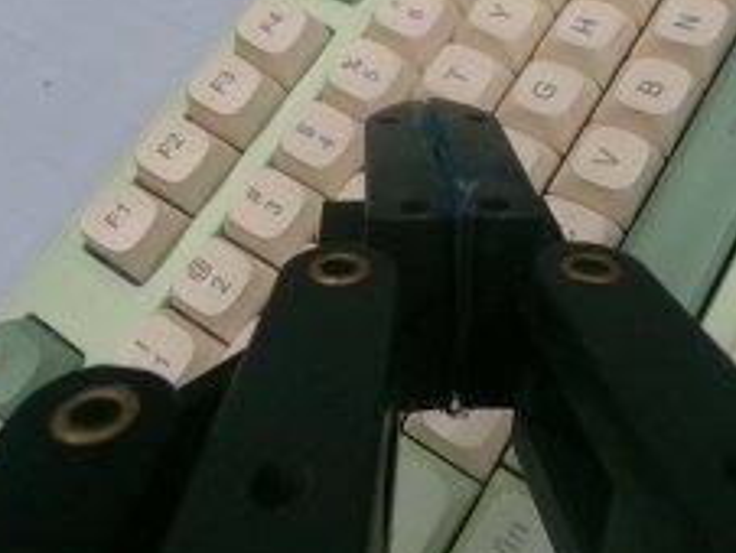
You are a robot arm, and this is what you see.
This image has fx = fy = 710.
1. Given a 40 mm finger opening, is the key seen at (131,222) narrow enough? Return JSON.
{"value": true}
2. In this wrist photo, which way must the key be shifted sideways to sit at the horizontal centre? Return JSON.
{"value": "right"}
